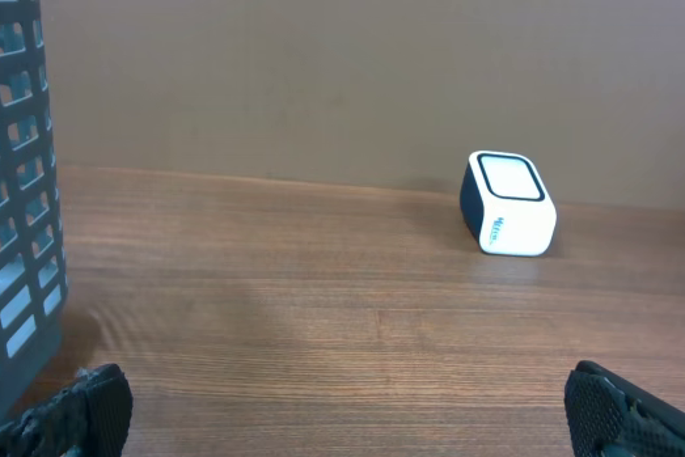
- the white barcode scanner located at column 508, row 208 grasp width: 11.3 cm
